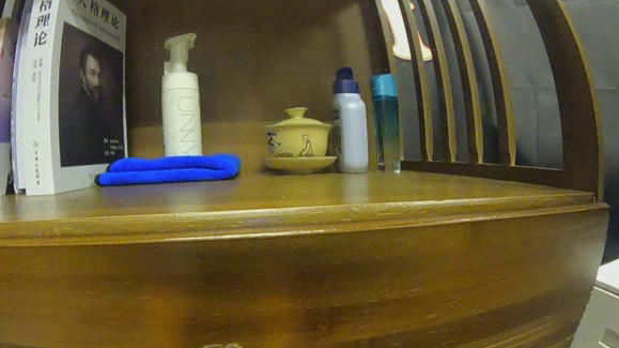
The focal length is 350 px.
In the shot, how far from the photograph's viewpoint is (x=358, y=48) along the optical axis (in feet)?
1.742

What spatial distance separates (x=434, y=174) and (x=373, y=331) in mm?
286

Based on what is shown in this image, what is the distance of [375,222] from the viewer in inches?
5.83

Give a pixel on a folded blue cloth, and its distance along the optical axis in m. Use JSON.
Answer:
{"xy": [170, 169], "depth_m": 0.321}

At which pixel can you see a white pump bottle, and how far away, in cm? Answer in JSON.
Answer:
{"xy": [180, 102], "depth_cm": 35.9}

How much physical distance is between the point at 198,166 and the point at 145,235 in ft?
0.675

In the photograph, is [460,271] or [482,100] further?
[482,100]

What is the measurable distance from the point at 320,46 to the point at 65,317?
51.7 cm

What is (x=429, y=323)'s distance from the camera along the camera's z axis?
5.97 inches

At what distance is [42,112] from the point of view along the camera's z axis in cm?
23.4

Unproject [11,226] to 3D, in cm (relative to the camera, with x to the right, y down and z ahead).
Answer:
(-13.2, 2.2, 11.4)

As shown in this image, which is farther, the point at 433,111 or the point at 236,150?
the point at 236,150

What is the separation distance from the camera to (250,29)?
48.5 centimetres

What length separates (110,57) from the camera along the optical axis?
350mm

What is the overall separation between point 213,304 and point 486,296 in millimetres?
141

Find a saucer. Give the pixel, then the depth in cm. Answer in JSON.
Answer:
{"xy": [302, 166], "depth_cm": 37.9}

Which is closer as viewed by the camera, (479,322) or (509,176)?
(479,322)

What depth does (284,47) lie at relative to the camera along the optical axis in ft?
1.639

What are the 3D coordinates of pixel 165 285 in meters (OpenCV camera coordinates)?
(-0.056, 0.050, 0.123)

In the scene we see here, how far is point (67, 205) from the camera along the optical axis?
172 mm
